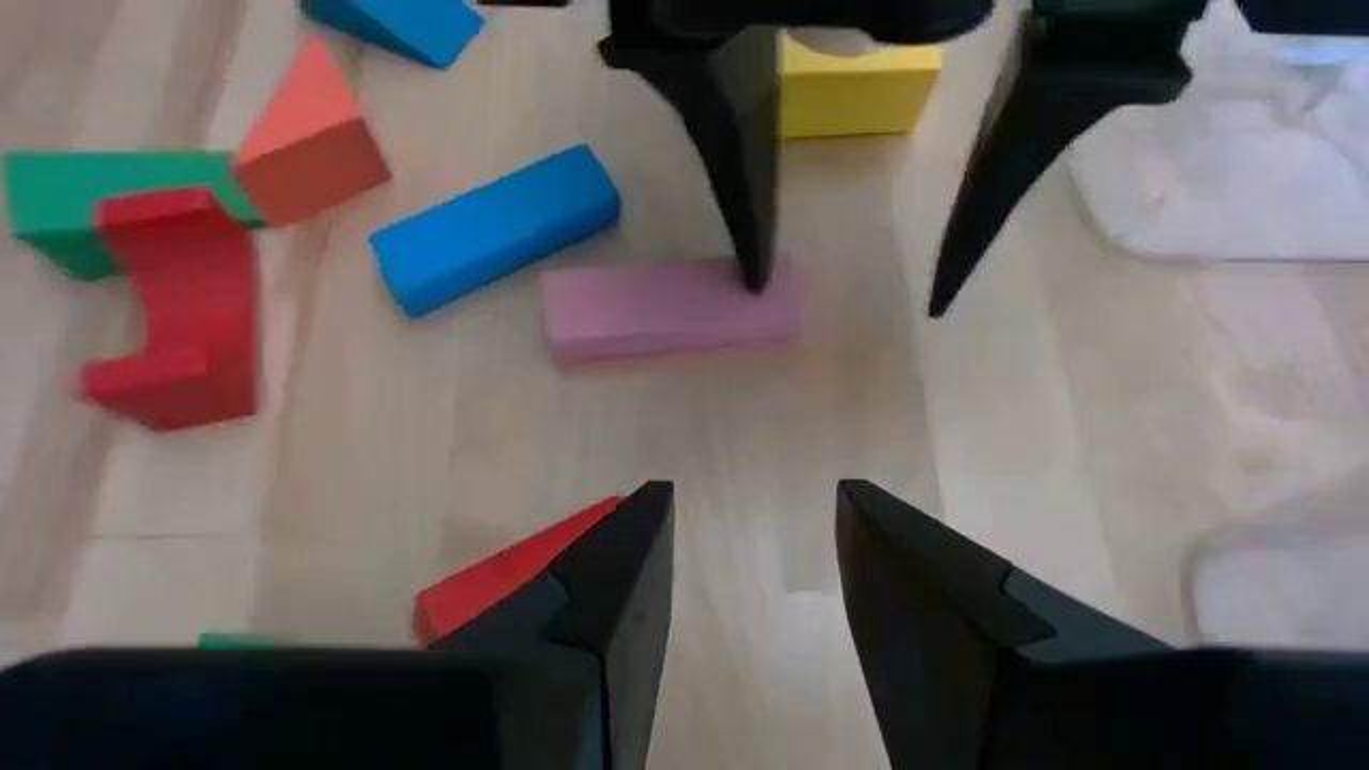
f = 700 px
[request] I'm about to grab the pink block at x=668, y=306. How wide is it? Answer in a sentence.
[reply] The breadth of the pink block at x=668, y=306 is about 2.8 centimeters.
[request] Give me the longest visible dimension of the pink block at x=668, y=306. Answer in a sentence.
[reply] Measured end to end, the pink block at x=668, y=306 is approximately 7.6 centimeters.
[request] Range to the red arch at x=185, y=300? Answer in a sentence.
[reply] Relative to the camera, the red arch at x=185, y=300 sits at a depth of 19.7 centimeters.
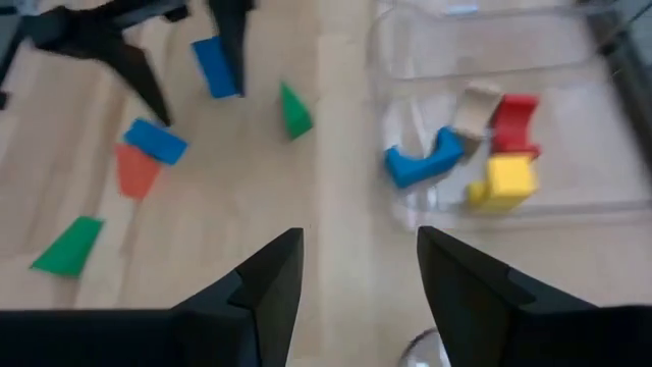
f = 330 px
[request] I'm about to grab the green wedge at x=295, y=110. How wide is it? Answer in a sentence.
[reply] The breadth of the green wedge at x=295, y=110 is about 2.5 centimeters.
[request] Give me the longest visible dimension of the green wedge at x=295, y=110. Answer in a sentence.
[reply] Measured end to end, the green wedge at x=295, y=110 is approximately 5.1 centimeters.
[request] Range to the green wedge at x=295, y=110? Answer in a sentence.
[reply] Relative to the camera, the green wedge at x=295, y=110 sits at a depth of 32.9 centimeters.
